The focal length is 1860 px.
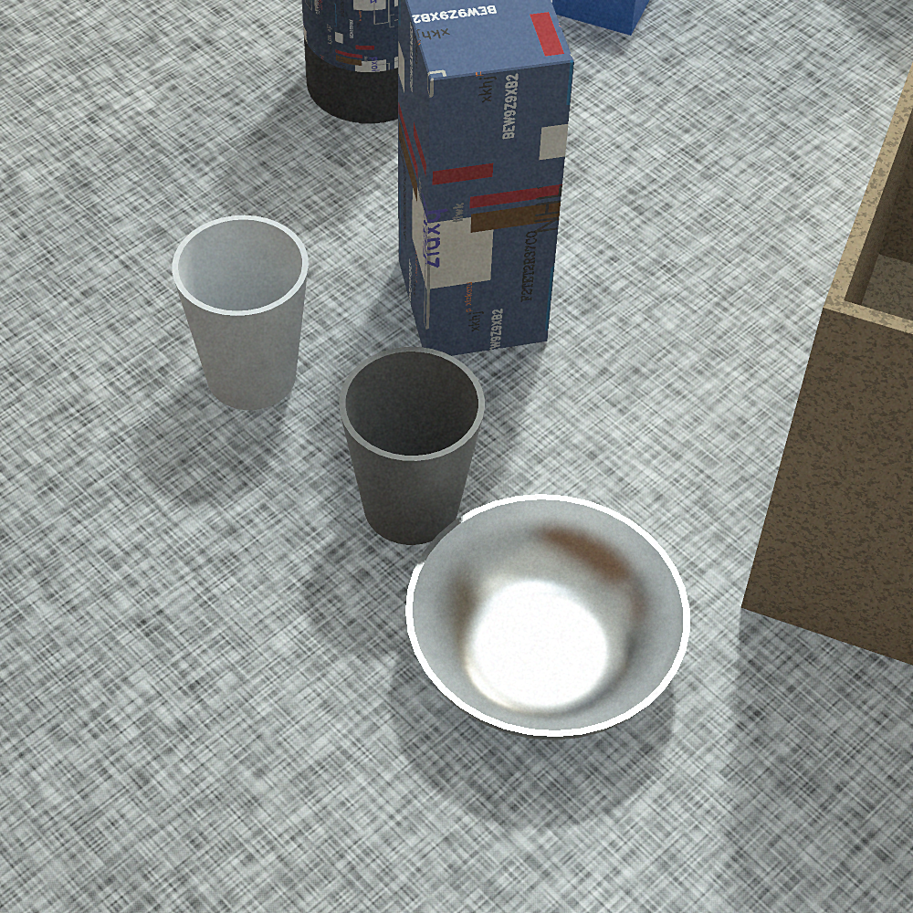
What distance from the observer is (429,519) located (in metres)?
0.901

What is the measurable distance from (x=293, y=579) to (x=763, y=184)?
378 mm

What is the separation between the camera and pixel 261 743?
0.854m

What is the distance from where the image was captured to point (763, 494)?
0.945 metres

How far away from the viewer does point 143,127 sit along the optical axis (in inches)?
43.10

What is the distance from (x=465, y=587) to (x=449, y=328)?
0.155 m

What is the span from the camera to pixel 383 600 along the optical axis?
2.958ft

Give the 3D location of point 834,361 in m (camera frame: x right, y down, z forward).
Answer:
(0.152, -0.038, 0.748)

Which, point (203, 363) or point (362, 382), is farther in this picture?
point (203, 363)

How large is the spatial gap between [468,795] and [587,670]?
85mm

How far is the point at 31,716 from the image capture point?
85.9 cm

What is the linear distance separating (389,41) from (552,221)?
193mm

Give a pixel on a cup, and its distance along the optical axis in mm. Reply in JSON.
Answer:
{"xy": [244, 279], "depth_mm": 962}

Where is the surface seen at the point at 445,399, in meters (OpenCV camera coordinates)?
(-0.006, -0.028, 0.903)

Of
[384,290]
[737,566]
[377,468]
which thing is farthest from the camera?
[384,290]

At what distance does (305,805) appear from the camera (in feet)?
2.741

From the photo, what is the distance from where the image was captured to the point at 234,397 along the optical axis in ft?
3.153

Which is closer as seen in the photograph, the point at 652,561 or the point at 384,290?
the point at 652,561
